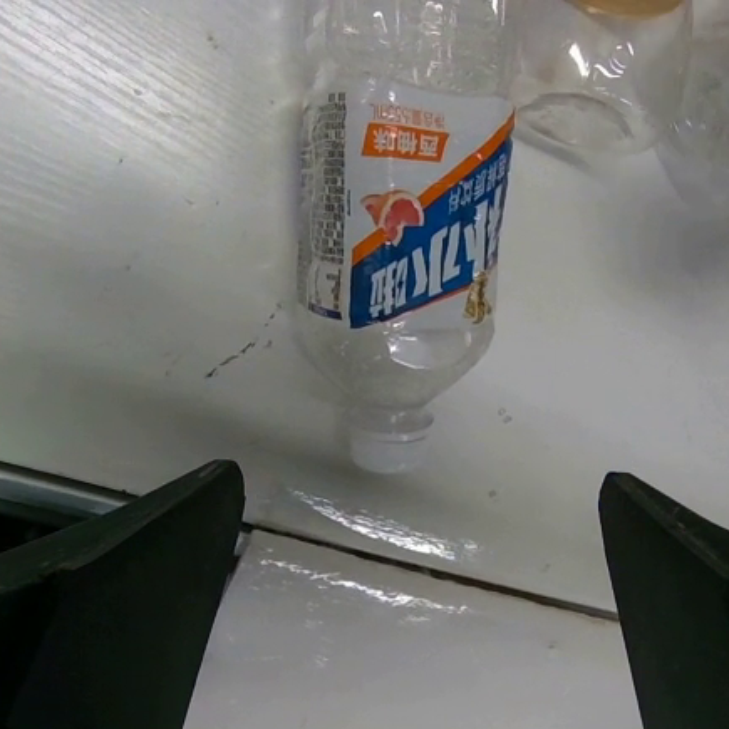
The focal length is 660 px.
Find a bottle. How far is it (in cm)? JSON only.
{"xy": [408, 118], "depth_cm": 18.6}
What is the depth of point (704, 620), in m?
0.090
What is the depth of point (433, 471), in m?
0.305
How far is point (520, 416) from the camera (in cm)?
31.7
